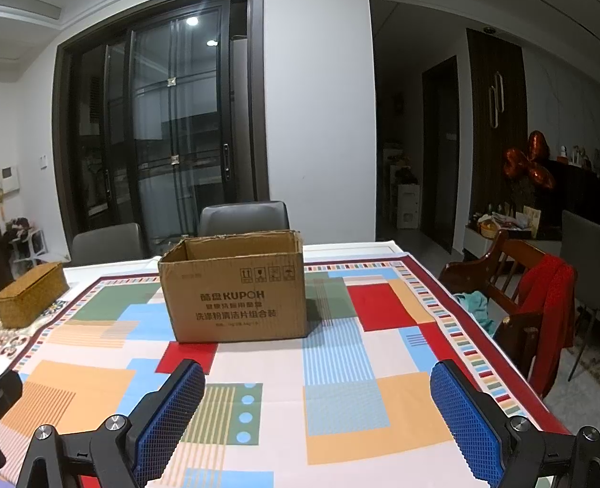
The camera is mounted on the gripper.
Camera distance of the spot at pixel (441, 376) (centimetres)? Round it. Its depth is about 9 centimeters.
What's the distance from my viewpoint to the spot at pixel (467, 416) (centimetres)? Round it. Roughly 7 centimeters from the viewpoint.
The spot at pixel (309, 374) — depth (centimetres)? Round it. Close to 39 centimeters.
Range to the spot at pixel (403, 246) (centimetres)? Round it. The depth is 305 centimeters.
